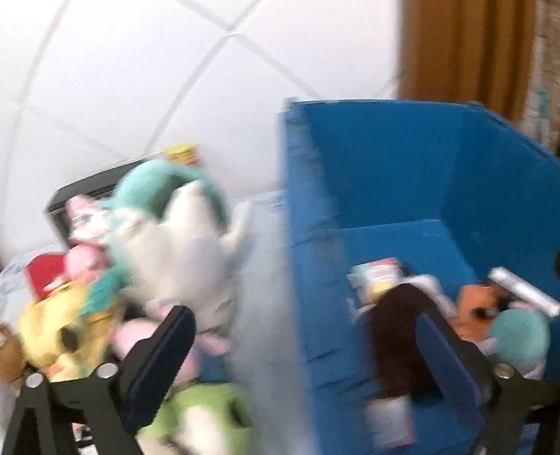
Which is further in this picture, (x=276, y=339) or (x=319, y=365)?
(x=276, y=339)

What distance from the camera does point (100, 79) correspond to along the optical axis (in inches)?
21.02

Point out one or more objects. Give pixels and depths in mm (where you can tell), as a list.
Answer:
- yellow plush (58, 330)
- white tiled wall (138, 27): 488 mm
- blue bin (399, 164): 559 mm
- green plush (205, 424): 254 mm

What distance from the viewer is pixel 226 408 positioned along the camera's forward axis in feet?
0.915

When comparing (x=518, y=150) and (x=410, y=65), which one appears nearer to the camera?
(x=518, y=150)

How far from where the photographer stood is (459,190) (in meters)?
0.543

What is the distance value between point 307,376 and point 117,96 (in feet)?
2.348

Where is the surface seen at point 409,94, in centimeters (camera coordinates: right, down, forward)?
(32.5, -34.3, 63.5)

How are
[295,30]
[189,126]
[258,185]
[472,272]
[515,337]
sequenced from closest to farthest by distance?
[515,337] < [472,272] < [295,30] < [189,126] < [258,185]

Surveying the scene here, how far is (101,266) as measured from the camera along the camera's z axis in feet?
1.554

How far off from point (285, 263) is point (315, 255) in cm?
40.3

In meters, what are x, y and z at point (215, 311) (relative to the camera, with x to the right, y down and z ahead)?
(-0.098, 0.125, 0.415)

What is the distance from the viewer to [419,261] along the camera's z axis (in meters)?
0.549

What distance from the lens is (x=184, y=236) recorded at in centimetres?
37.6

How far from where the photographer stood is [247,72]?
622 millimetres

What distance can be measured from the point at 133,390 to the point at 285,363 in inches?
15.64

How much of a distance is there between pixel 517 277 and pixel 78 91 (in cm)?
100.5

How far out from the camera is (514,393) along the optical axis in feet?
0.163
